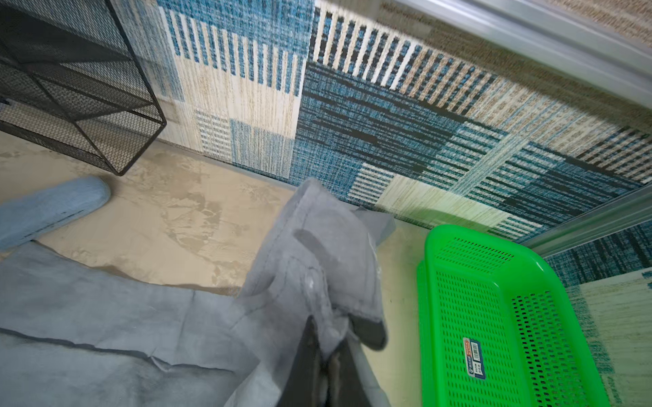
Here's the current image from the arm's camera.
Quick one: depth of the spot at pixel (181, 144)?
51.3 cm
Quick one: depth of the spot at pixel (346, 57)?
31.5 cm
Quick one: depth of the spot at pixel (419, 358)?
38.9 cm
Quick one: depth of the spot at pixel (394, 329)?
40.5 cm
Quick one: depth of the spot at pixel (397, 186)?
48.1 cm
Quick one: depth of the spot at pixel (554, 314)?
40.0 cm
